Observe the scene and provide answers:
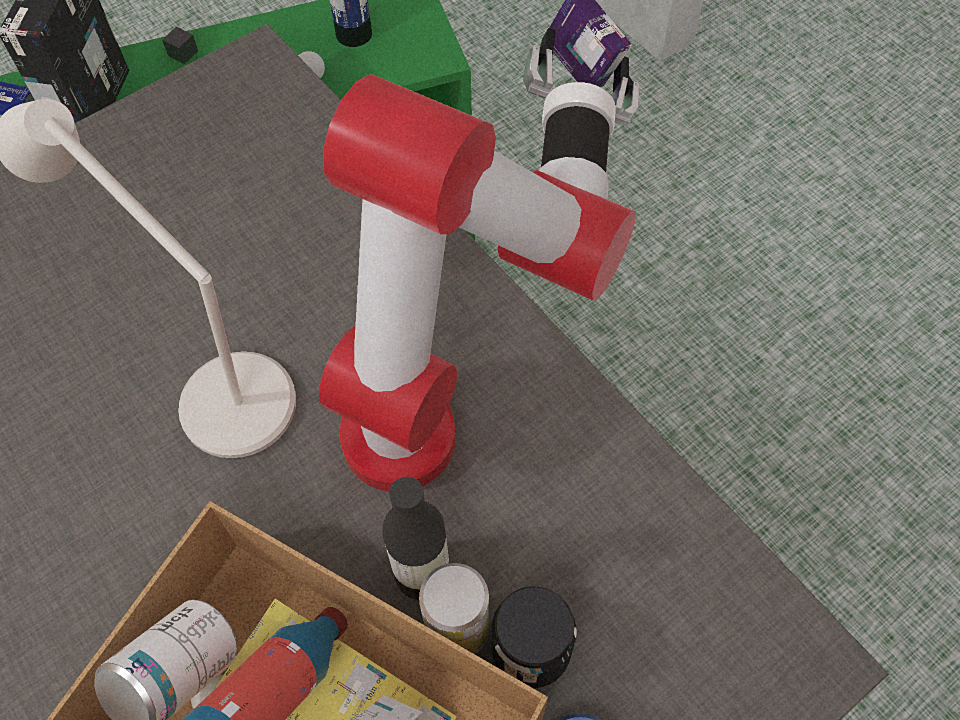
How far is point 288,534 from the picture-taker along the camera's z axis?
1.11 metres

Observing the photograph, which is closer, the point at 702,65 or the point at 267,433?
the point at 267,433

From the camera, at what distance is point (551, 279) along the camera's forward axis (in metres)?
1.02

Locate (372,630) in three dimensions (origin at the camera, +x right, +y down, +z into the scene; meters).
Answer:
(-0.112, 0.283, 1.053)

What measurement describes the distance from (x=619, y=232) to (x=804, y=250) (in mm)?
1433

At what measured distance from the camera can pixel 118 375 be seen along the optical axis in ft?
3.97

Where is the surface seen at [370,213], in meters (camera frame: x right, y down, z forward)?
(-0.093, -0.124, 0.853)

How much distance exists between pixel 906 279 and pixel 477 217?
165.7cm

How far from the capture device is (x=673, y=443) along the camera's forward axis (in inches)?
80.70

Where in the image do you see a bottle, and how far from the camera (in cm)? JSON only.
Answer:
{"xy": [276, 673], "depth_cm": 88.5}

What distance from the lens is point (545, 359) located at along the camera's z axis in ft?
3.98

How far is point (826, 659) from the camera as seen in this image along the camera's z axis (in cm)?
103.6

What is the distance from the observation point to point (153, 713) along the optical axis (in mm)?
862

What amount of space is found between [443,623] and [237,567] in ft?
0.90

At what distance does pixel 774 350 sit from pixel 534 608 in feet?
4.40

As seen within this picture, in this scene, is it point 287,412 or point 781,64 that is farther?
point 781,64

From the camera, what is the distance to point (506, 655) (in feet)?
3.14

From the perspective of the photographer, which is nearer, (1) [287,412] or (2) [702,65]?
(1) [287,412]
